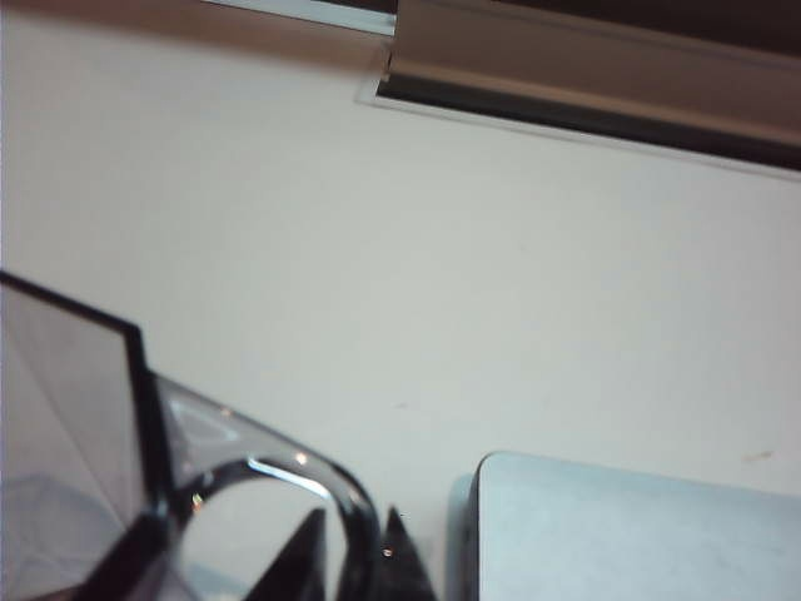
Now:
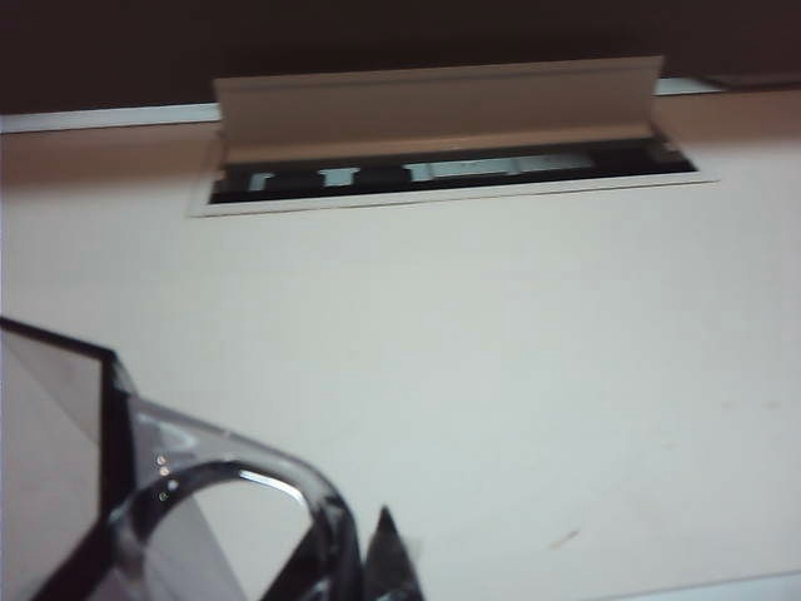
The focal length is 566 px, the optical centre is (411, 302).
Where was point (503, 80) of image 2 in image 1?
[688, 48]
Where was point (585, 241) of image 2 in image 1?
[761, 210]
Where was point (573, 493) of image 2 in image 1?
[764, 420]
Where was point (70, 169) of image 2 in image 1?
[243, 41]
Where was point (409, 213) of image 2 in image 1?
[577, 148]
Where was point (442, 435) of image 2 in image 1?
[620, 336]
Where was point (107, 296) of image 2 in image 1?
[279, 146]
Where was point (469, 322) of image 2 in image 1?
[644, 250]
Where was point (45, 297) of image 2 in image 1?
[220, 133]
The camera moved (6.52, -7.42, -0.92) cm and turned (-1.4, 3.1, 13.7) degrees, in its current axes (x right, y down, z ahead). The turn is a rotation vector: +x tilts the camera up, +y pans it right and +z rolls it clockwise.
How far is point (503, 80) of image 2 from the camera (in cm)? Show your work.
In image 1: (688, 48)
Lens distortion: small
Without the rotation = (688, 48) rotated by (1.4, -3.1, -13.7) degrees = (586, -18)
Disparity in y = -18 - 80 = -98 px
Pixels from centre = -18 - 302 = -320 px
Depth = (focal length * move down - pixels from centre * move ahead) / disparity = (566 * (-7.42) - (-320) * (-0.92)) / (-98) = (-4199.72 - 294.4) / (-98) = -4494.12 / (-98) = 45.9 cm
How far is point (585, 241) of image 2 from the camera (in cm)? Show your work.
In image 1: (761, 210)
Lens distortion: small
Without the rotation = (761, 210) rotated by (1.4, -3.1, -13.7) degrees = (690, 124)
Disparity in y = 124 - 241 = -117 px
Pixels from centre = 124 - 302 = -178 px
Depth = (focal length * move down - pixels from centre * move ahead) / disparity = (566 * (-7.42) - (-178) * (-0.92)) / (-117) = (-4199.72 - 163.76) / (-117) = -4363.48 / (-117) = 37.3 cm
